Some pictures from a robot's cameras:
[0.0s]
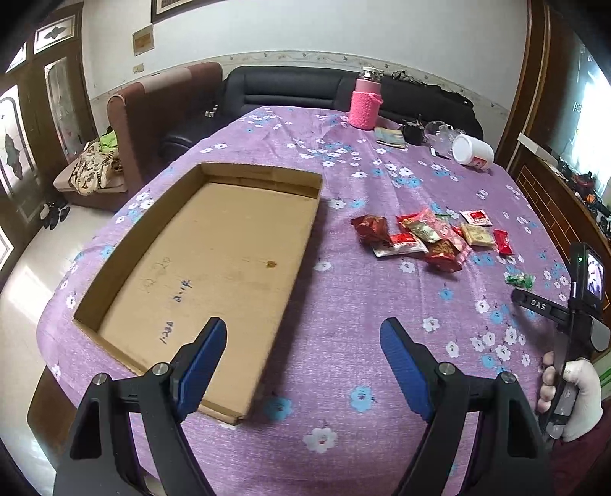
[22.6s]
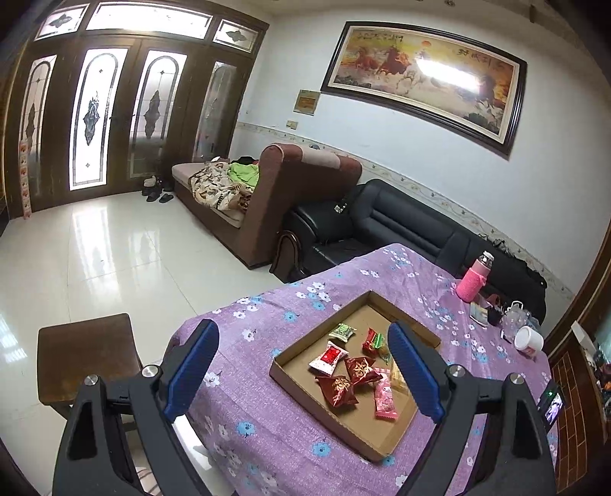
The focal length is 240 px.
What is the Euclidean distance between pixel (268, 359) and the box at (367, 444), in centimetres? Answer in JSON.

{"result_cm": 18.8}

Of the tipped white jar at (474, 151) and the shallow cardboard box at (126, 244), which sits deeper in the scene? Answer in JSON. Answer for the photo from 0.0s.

{"result": "tipped white jar"}

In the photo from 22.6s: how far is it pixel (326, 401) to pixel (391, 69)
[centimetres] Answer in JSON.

{"result_cm": 242.2}

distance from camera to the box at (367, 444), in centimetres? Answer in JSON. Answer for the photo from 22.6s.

{"result_cm": 20.6}

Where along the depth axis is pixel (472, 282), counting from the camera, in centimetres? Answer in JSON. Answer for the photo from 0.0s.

{"result_cm": 25.4}

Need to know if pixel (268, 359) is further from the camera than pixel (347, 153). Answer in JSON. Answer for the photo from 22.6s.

{"result": false}

